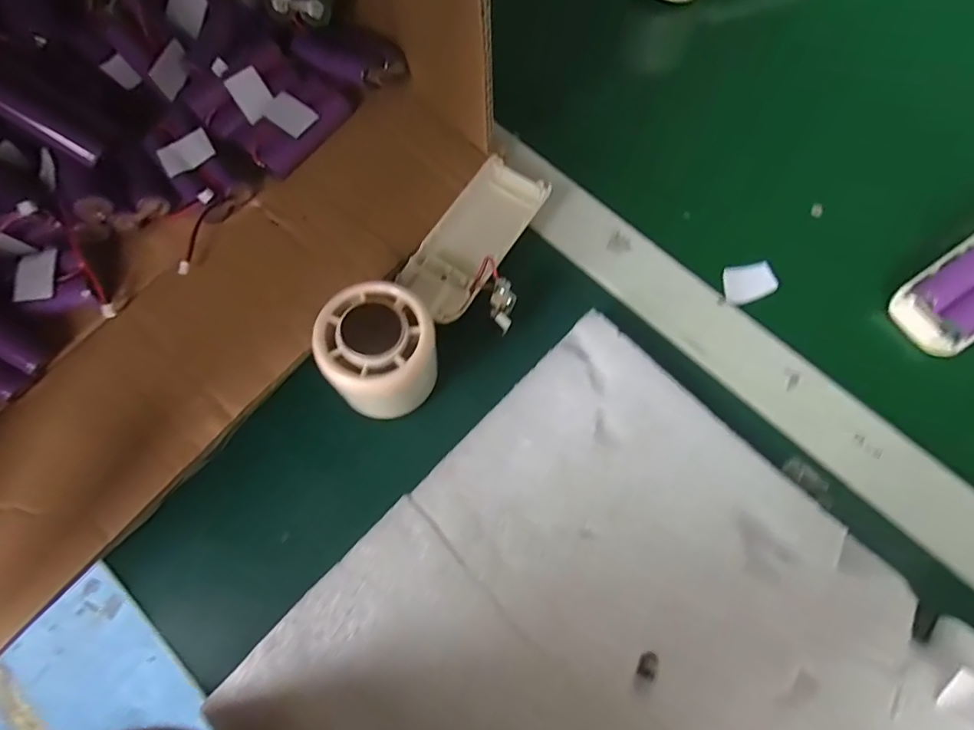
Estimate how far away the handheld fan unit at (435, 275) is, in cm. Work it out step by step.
Opposite edges: (327, 382), (550, 184)
Real size ≈ 15.8 cm
Apparent size = √((550 − 327)² + (382 − 184)²) = 298 px
Focal length ≈ 510 px
Distance = focal length × real size / apparent size = 510 × 15.8 / 298 = 27.0 cm
